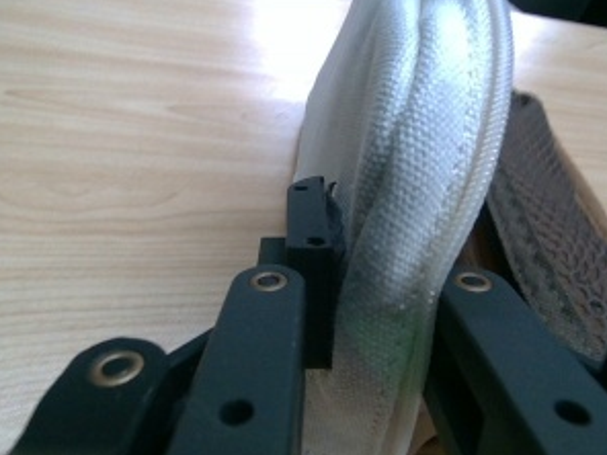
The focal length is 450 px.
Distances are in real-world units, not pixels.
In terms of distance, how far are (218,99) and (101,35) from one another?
8.5 cm

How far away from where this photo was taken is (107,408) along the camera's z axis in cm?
5.4

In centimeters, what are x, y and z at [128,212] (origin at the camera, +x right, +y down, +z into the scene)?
(-7.5, -0.7, 19.3)

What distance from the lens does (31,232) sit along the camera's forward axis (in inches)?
6.95

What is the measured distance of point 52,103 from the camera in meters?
0.222

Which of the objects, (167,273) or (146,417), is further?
(167,273)

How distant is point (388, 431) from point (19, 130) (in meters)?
0.209

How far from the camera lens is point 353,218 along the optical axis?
0.293 ft

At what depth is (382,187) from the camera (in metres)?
0.084

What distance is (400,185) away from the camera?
8.1 cm

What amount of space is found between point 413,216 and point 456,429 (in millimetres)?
36

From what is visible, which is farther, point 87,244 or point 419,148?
point 87,244

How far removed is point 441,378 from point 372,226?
3.0cm

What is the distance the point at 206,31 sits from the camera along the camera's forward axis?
0.293m

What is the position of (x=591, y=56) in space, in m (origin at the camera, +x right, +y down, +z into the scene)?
(0.278, -0.166, 0.417)

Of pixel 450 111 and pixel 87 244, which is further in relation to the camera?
pixel 87 244

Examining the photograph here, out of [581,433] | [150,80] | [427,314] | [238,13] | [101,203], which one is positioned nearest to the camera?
[581,433]

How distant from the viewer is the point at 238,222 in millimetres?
202

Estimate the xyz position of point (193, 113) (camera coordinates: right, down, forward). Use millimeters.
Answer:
(-59, -61, 241)

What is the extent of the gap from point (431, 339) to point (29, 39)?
27.3cm

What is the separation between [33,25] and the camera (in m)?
0.257

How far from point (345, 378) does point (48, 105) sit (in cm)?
20.9

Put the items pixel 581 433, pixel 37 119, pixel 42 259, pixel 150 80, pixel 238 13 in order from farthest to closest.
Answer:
pixel 238 13 > pixel 150 80 > pixel 37 119 > pixel 42 259 > pixel 581 433
